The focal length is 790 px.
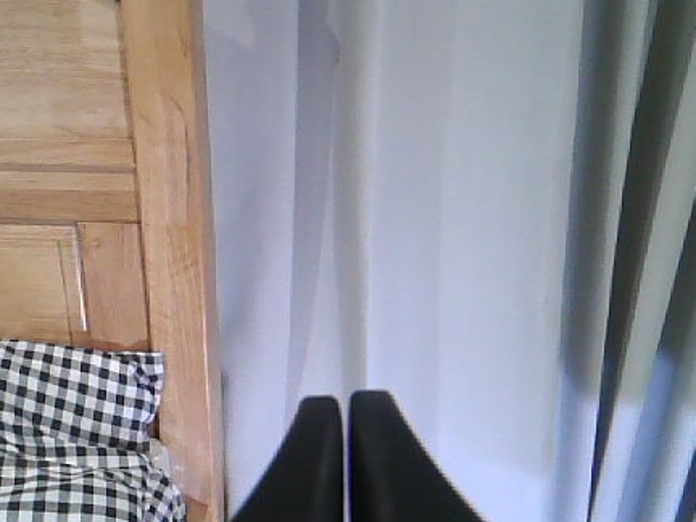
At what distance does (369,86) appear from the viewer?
0.809m

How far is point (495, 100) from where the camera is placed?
0.864m

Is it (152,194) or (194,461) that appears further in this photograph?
(194,461)

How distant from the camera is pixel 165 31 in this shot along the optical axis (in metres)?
0.726

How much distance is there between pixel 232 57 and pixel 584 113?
1.353 ft

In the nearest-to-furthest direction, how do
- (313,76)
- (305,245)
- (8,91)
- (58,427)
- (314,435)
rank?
(314,435)
(8,91)
(58,427)
(313,76)
(305,245)

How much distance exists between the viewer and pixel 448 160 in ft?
2.923

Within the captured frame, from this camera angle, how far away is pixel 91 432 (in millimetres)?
818

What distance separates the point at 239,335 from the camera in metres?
0.956

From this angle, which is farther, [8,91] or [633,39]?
[633,39]

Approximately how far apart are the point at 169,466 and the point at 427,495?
83.9 centimetres

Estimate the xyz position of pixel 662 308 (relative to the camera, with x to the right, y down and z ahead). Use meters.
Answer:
(0.407, 0.061, 1.043)

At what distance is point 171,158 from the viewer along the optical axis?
770 mm

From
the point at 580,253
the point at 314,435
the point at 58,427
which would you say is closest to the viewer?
the point at 314,435

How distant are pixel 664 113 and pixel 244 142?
19.75 inches

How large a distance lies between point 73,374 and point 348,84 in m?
0.417

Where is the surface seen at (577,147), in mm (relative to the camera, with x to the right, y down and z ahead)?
(273, -135, 951)

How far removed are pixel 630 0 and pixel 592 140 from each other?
0.164 meters

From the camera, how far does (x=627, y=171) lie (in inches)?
39.51

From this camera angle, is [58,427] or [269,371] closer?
[58,427]

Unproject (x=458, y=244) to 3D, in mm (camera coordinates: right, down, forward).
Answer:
(127, -19, 917)

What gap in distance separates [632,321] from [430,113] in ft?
1.328

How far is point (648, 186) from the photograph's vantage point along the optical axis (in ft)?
3.276
